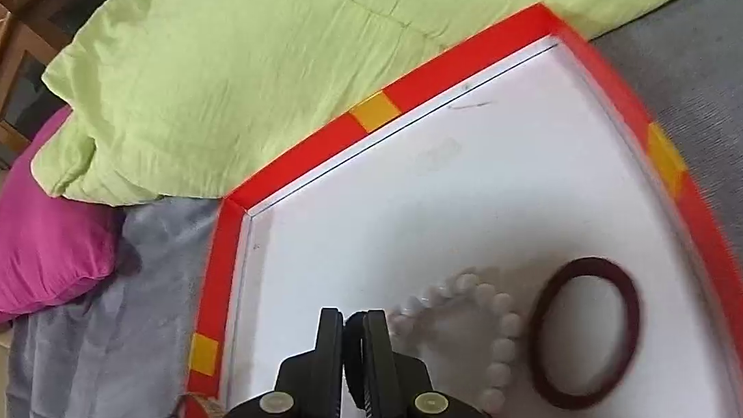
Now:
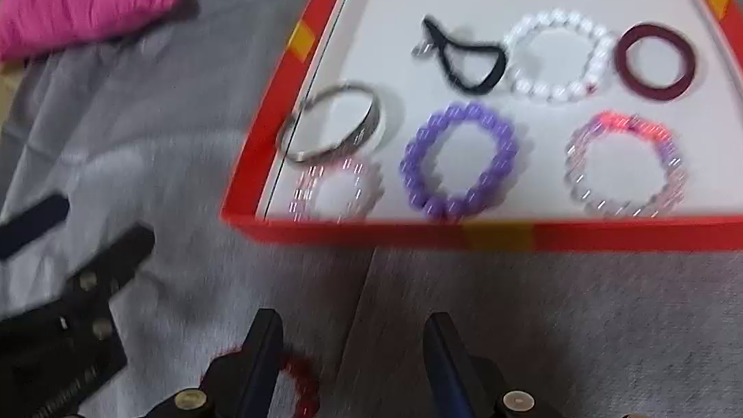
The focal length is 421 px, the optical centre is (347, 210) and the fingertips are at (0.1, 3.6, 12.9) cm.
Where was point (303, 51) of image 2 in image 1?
[208, 363]
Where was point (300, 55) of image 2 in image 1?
[206, 369]
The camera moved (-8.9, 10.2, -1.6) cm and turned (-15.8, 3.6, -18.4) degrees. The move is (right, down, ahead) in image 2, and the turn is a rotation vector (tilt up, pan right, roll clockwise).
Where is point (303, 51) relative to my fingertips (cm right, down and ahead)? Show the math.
Same point in image 1: (208, 363)
Lens distortion: too large to triangulate
Estimated depth ≈ 26.8 cm
Right of the camera ≈ -2.9 cm
Down from the camera ≈ -10.7 cm
From the fingertips = (right, down, depth) - fingertips = (-2.9, -10.7, 26.8) - (0.1, 3.6, 12.9) = (-3.0, -14.3, 13.9) cm
Between the fingers? no
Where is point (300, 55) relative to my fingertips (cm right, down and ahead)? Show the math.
Same point in image 1: (206, 369)
Lens distortion: too large to triangulate
Estimated depth ≈ 26.5 cm
Right of the camera ≈ -3.1 cm
Down from the camera ≈ -10.3 cm
From the fingertips = (right, down, depth) - fingertips = (-3.1, -10.3, 26.5) - (0.1, 3.6, 12.9) = (-3.2, -13.9, 13.6) cm
Between the fingers? no
